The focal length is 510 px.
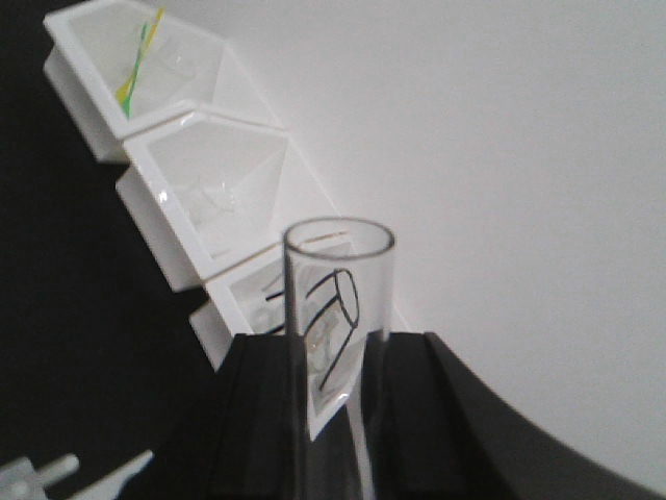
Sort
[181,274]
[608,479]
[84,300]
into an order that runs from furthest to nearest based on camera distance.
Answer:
[181,274], [84,300], [608,479]

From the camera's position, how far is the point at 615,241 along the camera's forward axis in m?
0.526

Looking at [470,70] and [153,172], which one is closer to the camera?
[153,172]

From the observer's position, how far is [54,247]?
45.5cm

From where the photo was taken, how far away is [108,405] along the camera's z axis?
412 mm

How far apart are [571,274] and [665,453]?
205mm

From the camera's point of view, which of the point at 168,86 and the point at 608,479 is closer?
the point at 608,479

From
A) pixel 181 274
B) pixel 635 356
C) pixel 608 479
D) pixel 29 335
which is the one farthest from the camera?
pixel 635 356

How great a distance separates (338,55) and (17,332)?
0.445 m

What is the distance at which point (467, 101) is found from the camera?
56.4cm

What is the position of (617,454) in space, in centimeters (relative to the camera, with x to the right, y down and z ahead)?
(30.8, 23.8, 56.3)

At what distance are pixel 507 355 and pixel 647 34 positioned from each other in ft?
1.159

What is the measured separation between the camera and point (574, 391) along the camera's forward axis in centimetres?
57.3

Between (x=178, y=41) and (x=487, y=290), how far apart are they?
473 mm

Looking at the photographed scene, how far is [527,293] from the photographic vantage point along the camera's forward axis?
22.57 inches

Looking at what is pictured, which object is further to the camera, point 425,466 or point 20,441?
point 20,441

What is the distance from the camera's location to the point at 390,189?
624 mm

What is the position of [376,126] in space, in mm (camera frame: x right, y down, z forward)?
(52, -130, 619)

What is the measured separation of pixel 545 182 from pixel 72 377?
47.7cm

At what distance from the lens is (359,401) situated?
0.345ft

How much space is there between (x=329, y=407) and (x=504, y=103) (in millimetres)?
512

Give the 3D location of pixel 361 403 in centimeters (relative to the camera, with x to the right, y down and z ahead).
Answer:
(0.6, 3.4, 10.4)

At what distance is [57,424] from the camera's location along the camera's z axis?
1.216 ft
